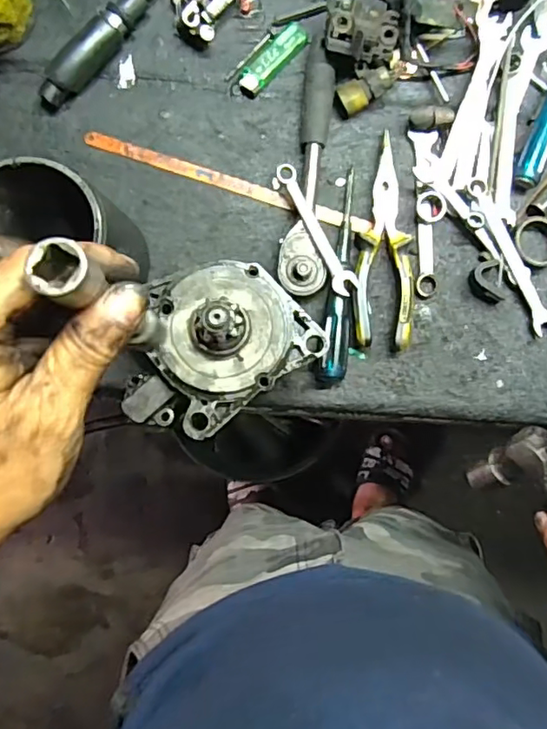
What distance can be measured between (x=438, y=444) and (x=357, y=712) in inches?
41.67

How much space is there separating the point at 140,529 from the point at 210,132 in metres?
1.015

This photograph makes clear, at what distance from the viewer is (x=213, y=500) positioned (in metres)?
1.274

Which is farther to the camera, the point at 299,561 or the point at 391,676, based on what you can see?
the point at 299,561

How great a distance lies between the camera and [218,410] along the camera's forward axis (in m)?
0.437

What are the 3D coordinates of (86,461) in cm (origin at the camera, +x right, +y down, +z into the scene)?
(-40.8, 20.8, 131.8)

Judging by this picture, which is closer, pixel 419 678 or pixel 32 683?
pixel 419 678

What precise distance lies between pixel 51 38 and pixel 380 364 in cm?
42.0

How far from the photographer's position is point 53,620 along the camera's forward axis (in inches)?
51.43

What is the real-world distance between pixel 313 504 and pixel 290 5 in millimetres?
1027

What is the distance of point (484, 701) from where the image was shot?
262 millimetres

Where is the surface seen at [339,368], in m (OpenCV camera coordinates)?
(0.058, 0.002, 0.479)

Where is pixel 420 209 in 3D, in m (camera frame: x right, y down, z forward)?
(0.137, -0.144, 0.497)

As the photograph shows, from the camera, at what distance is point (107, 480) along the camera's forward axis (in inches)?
52.05

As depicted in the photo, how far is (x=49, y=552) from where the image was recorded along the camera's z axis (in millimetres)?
1351

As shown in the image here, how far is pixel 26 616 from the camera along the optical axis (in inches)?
51.55

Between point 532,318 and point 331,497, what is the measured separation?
88.4 centimetres

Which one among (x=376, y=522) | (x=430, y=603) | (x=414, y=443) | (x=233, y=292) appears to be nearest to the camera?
(x=430, y=603)

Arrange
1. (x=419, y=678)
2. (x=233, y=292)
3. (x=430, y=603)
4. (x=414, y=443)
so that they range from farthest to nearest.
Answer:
(x=414, y=443), (x=233, y=292), (x=430, y=603), (x=419, y=678)

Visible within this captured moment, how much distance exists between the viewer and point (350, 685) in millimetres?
274

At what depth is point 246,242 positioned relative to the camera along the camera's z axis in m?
0.509

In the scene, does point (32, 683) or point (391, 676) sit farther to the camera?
point (32, 683)

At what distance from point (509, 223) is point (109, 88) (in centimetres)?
38.6
